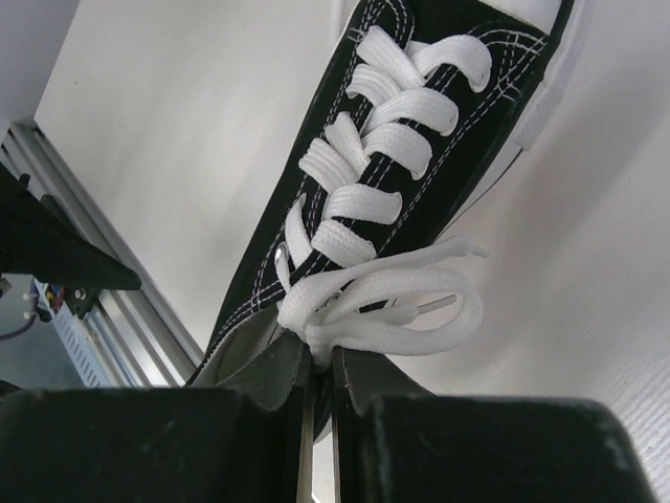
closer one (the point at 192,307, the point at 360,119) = point at 360,119
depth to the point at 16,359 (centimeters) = 59
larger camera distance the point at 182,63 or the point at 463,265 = point at 182,63
